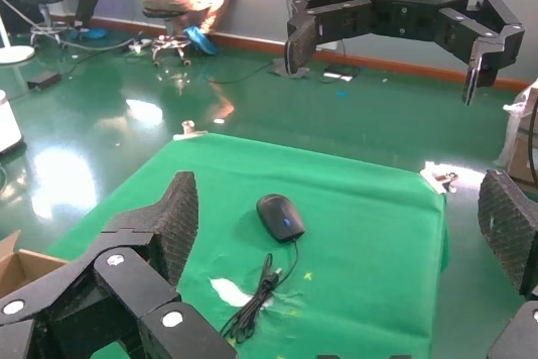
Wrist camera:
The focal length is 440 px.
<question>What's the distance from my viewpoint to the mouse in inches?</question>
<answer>Roughly 29.3 inches.</answer>
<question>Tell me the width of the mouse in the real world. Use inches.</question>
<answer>Close to 2.4 inches.</answer>
